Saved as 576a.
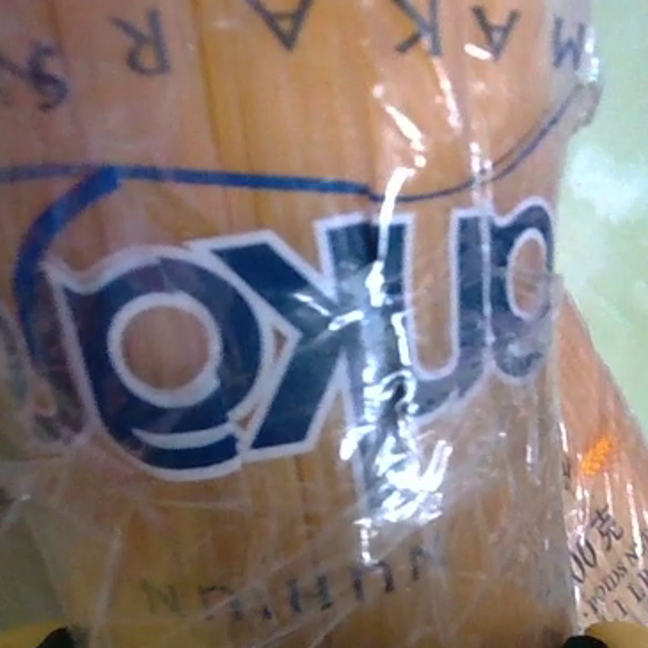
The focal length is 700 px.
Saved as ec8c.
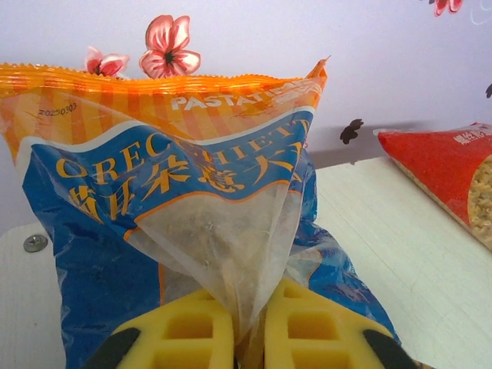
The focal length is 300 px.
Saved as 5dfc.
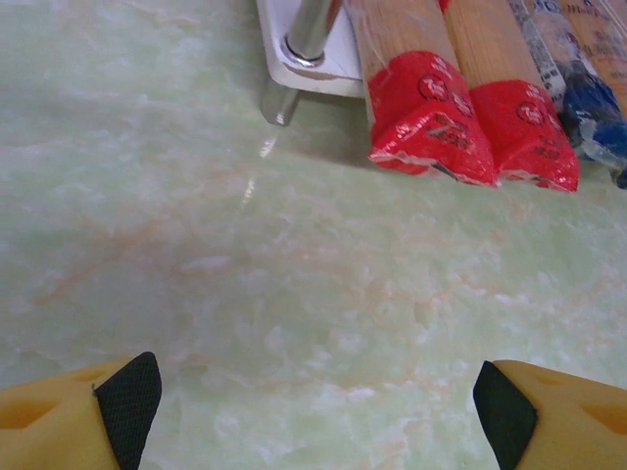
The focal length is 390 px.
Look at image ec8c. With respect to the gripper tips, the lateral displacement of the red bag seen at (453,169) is 19 centimetres to the right.
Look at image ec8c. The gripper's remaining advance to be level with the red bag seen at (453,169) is 19 centimetres.
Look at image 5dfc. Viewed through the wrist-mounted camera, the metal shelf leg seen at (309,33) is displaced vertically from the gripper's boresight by 7 centimetres up.
